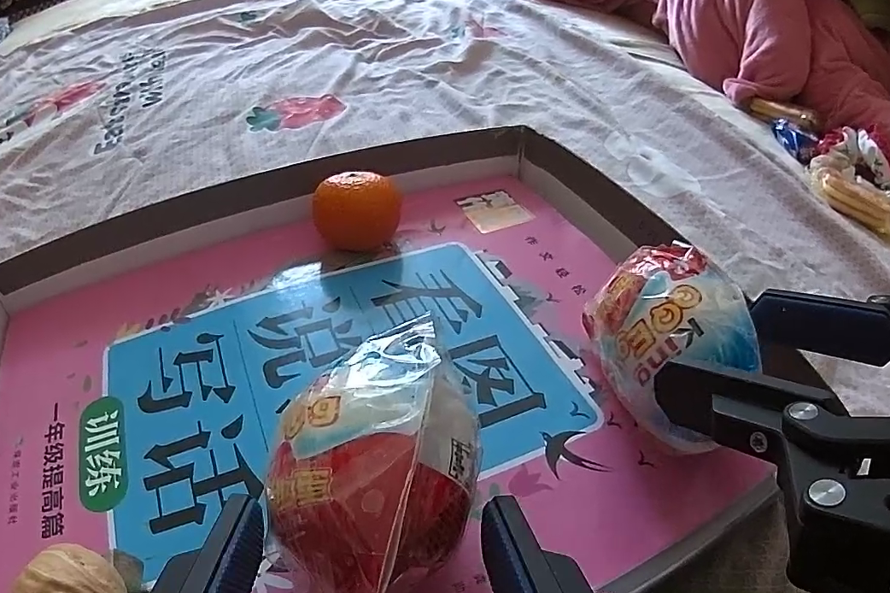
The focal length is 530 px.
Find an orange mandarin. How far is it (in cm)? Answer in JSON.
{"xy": [357, 208], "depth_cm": 22.2}
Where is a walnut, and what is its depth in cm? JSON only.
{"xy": [68, 590], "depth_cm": 11.0}
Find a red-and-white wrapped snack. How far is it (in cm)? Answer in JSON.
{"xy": [373, 468], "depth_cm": 10.1}
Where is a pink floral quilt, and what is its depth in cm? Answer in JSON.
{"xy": [181, 67], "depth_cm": 42.8}
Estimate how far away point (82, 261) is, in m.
0.227
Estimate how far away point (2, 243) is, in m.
0.265
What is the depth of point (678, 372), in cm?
12.5
